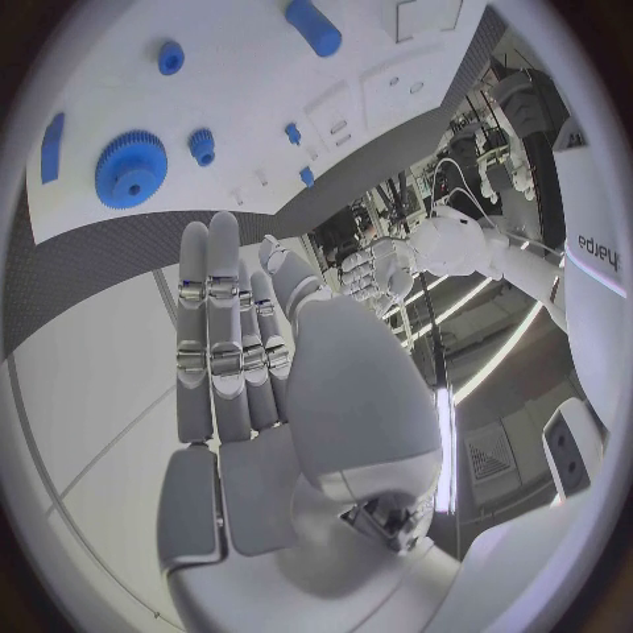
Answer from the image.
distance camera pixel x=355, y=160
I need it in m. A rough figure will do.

It's roughly 0.32 meters from the lens.

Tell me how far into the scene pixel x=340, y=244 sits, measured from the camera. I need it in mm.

Pixel x=340, y=244 sits about 1808 millimeters away.

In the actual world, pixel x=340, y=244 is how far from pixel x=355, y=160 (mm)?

The distance is about 1544 millimeters.

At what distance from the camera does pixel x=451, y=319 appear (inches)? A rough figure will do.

Maybe 126 inches.

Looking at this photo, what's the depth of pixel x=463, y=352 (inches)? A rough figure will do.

Around 106 inches.

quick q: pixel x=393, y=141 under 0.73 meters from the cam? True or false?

true

